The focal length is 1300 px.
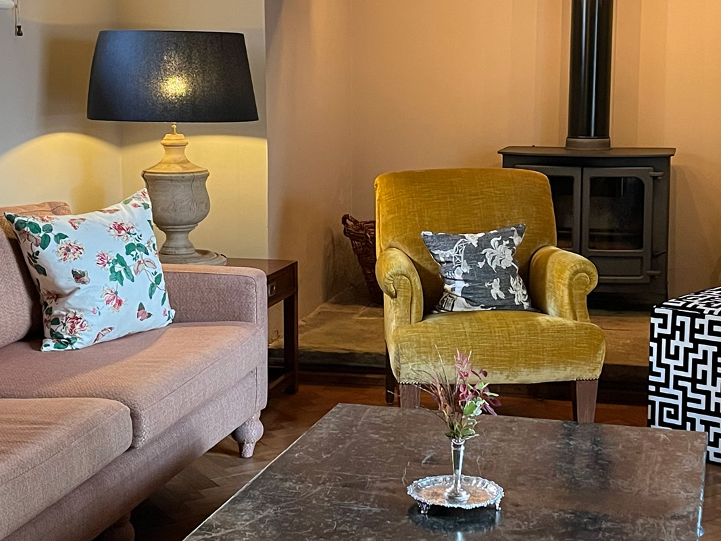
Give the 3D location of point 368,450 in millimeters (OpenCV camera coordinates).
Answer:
(16, 355, 2574)

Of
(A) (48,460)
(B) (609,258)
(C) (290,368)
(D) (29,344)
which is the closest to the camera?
(A) (48,460)

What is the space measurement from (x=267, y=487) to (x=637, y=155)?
298 centimetres

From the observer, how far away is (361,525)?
216 centimetres

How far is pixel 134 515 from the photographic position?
320cm

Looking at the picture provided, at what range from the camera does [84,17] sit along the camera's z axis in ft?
14.0

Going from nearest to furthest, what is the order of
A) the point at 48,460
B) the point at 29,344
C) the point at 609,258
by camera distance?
1. the point at 48,460
2. the point at 29,344
3. the point at 609,258

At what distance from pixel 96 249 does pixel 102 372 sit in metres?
0.42

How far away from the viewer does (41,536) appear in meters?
2.51

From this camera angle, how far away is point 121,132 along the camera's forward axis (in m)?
4.52

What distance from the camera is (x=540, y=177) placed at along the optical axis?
411cm

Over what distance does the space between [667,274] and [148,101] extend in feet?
8.38

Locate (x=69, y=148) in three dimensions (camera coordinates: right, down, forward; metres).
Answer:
(-0.95, -0.40, 4.27)

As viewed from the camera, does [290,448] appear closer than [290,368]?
Yes

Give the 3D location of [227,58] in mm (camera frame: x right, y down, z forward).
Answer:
(-395, -629, 3865)

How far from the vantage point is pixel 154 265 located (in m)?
3.45

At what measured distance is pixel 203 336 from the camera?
3.40m

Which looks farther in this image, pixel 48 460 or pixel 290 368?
pixel 290 368

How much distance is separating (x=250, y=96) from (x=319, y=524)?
2.04 metres

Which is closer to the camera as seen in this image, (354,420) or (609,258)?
(354,420)

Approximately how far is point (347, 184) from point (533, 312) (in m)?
2.00

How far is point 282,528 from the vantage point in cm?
215

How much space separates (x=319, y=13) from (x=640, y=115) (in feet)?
4.58
